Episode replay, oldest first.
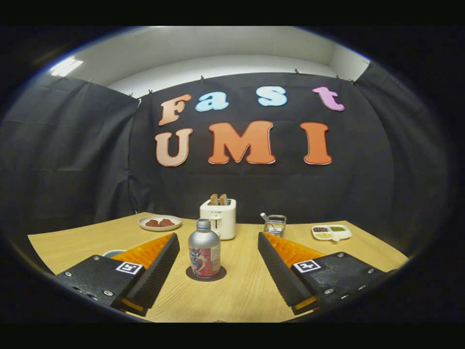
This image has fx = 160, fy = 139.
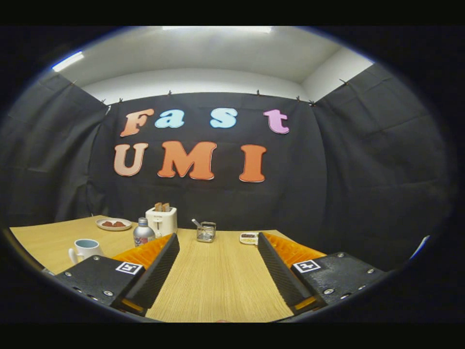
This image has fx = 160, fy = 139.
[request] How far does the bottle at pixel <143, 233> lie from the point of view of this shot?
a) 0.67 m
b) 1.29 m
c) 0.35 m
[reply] c) 0.35 m
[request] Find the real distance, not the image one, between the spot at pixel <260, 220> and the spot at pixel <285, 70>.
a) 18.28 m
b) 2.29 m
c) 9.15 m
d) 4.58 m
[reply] b) 2.29 m
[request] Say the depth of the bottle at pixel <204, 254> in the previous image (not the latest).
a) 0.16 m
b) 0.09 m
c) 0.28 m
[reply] c) 0.28 m
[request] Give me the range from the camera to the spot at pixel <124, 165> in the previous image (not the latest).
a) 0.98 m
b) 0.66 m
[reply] a) 0.98 m
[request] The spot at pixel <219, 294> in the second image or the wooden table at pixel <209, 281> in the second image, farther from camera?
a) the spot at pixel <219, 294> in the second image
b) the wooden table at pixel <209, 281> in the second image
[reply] b) the wooden table at pixel <209, 281> in the second image
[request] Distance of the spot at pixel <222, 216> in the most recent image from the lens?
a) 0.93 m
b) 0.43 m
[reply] a) 0.93 m
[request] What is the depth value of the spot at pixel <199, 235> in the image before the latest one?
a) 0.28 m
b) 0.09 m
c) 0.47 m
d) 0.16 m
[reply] a) 0.28 m
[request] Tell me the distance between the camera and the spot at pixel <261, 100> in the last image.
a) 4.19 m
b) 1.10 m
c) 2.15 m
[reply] b) 1.10 m
